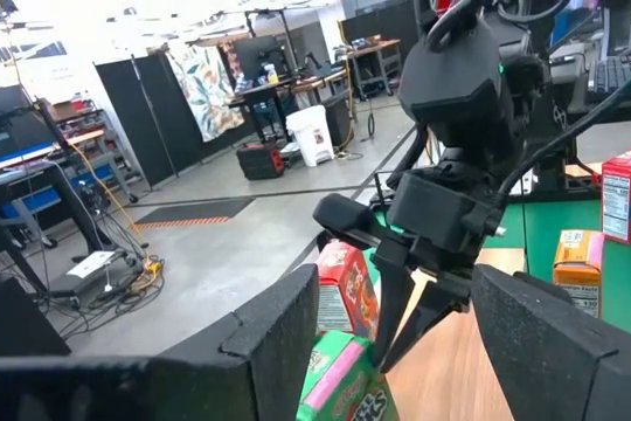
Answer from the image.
Q1. From fingertips to the green cereal box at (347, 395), what's the distance?
A1. about 17.3 cm

